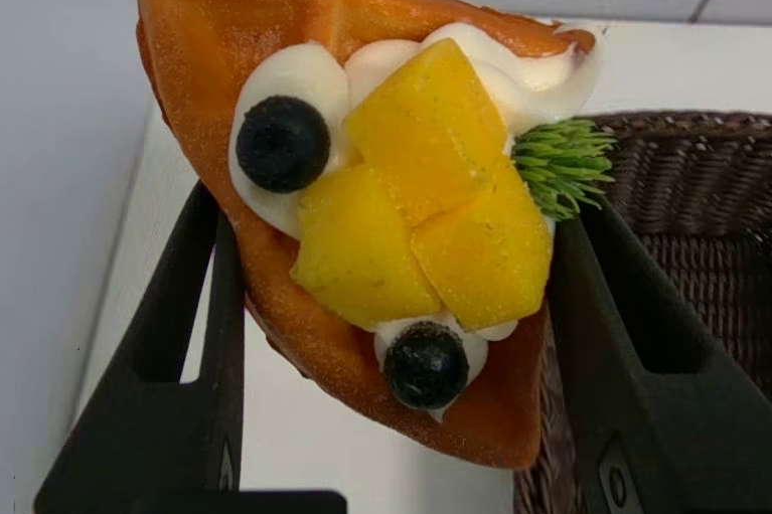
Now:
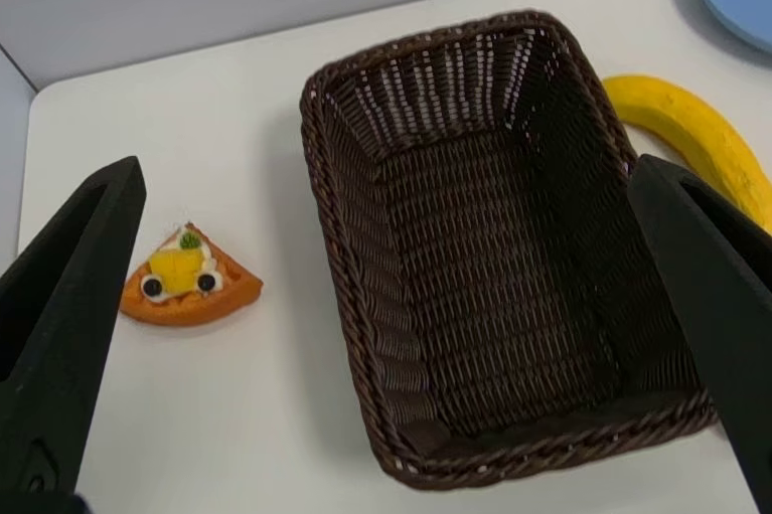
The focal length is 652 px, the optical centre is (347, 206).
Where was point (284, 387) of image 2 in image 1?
[399, 483]
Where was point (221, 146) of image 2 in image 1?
hidden
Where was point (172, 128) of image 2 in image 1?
hidden
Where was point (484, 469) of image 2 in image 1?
out of view
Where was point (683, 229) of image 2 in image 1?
on the gripper
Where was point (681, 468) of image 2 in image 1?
out of view
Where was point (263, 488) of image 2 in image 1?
out of view
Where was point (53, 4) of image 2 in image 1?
out of view
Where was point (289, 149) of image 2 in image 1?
hidden
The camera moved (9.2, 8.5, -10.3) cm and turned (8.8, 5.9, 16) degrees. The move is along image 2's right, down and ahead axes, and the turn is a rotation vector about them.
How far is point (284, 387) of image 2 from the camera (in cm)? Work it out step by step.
Match in image 1: (399, 483)
Lens distortion: small
Without the rotation = (399, 483) rotated by (-8.8, -5.9, -16) degrees = (428, 588)
Shift in y = 588 - 387 = 201 px
Pixels from centre = 588 - 206 = 382 px
Depth = (focal length × move down - pixels from centre × move ahead) / shift = (652 × 8.5 - 382 × (-10.3)) / 201 = (5542 - (-3934.6)) / 201 = 9476.6 / 201 = 47.1 cm
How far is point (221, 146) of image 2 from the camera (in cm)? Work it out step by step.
Match in image 1: hidden, so can't triangulate
Depth by eye ≈ 58.7 cm
